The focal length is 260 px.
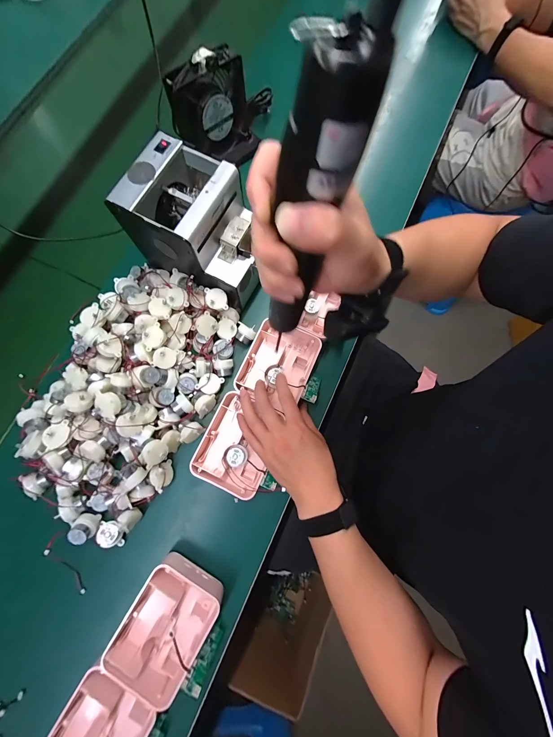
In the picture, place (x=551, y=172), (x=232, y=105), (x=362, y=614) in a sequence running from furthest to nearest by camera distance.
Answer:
(x=551, y=172) → (x=232, y=105) → (x=362, y=614)

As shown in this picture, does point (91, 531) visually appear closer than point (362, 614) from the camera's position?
No

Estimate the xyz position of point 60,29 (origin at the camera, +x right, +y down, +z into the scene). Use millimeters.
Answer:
(-545, -855, 661)

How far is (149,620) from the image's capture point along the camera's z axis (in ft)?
1.260

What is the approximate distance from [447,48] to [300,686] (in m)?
1.717

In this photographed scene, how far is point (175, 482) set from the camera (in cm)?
39.8

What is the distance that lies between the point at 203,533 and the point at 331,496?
0.719 ft

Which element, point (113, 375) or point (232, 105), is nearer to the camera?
point (113, 375)

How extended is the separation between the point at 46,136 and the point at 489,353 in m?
1.708

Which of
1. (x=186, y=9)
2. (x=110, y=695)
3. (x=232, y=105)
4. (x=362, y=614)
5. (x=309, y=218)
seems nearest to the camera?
(x=309, y=218)

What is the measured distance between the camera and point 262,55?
879 mm

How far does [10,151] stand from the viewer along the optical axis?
86.7 centimetres

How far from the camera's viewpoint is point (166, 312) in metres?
0.391

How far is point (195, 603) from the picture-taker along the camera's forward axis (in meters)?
0.356

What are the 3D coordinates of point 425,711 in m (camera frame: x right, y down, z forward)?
(0.136, 0.313, 0.239)

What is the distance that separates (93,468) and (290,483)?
27.9 cm

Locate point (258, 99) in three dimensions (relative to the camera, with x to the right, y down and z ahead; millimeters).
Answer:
(-36, -526, 513)

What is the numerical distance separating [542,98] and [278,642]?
1547mm

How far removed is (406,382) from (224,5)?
1.217m

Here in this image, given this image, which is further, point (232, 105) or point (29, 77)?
point (29, 77)

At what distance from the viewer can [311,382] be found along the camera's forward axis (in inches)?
16.05

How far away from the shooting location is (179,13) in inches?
31.82

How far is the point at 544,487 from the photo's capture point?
228mm
